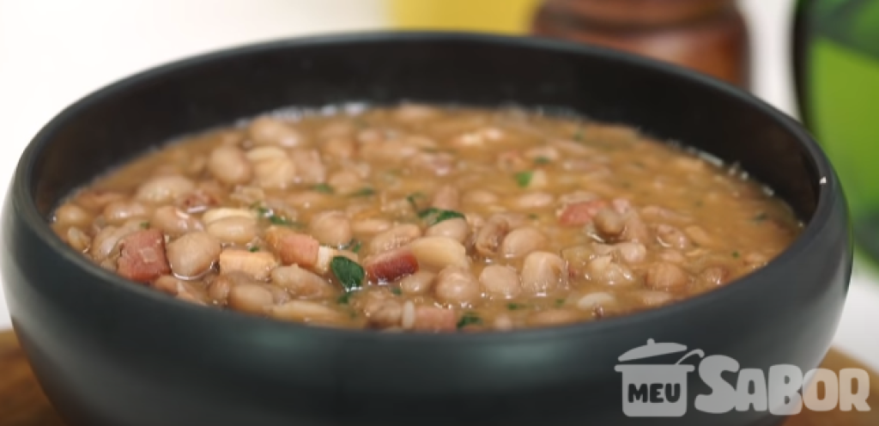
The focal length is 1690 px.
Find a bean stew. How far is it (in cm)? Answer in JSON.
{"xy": [427, 220], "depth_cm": 34.3}
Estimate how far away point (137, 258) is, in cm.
31.5
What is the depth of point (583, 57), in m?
0.398
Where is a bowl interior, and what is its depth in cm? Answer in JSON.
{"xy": [421, 76], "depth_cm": 41.4}
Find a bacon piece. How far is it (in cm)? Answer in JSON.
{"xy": [293, 246], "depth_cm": 32.0}
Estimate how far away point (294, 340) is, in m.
0.262
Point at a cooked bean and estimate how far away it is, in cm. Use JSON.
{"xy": [308, 313], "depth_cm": 29.6}
